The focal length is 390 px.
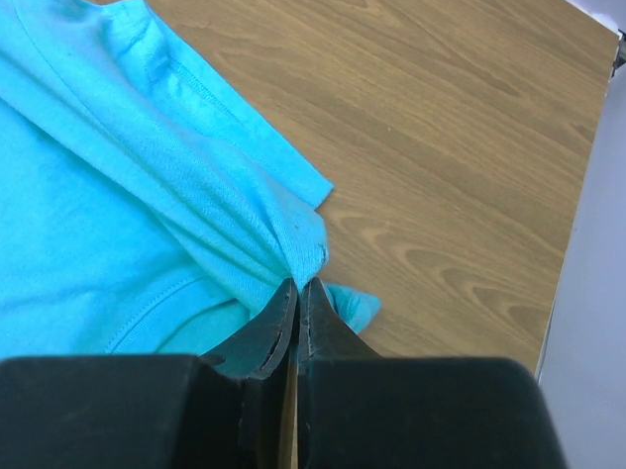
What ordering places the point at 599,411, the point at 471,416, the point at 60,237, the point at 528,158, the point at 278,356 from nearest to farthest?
1. the point at 471,416
2. the point at 278,356
3. the point at 60,237
4. the point at 599,411
5. the point at 528,158

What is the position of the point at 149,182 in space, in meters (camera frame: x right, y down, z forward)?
(-0.079, -0.025, 0.188)

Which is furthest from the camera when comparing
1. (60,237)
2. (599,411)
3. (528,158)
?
(528,158)

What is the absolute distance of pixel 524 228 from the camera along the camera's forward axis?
0.267 metres

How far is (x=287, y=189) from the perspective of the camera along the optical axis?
0.224m

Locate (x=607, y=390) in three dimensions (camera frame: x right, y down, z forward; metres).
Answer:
(0.170, 0.090, 0.221)

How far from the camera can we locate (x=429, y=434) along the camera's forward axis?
29 mm

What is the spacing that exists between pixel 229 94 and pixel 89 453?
23.0 cm

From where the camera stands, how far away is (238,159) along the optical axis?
0.666 feet

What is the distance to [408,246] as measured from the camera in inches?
9.53

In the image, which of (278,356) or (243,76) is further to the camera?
(243,76)

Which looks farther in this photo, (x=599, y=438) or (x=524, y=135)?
(x=524, y=135)

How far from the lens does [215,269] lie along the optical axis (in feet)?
0.618

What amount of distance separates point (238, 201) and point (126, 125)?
0.216 feet

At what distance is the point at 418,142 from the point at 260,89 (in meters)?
0.111

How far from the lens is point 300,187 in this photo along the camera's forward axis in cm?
23.1

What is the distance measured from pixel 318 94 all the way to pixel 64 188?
15.8 centimetres

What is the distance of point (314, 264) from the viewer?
0.153m

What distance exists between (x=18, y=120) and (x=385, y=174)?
206 millimetres

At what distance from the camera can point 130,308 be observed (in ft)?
0.621

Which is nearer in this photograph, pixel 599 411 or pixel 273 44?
pixel 599 411

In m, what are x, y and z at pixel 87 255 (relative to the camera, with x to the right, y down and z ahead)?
(-0.110, 0.010, 0.191)

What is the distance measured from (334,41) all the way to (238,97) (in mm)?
88
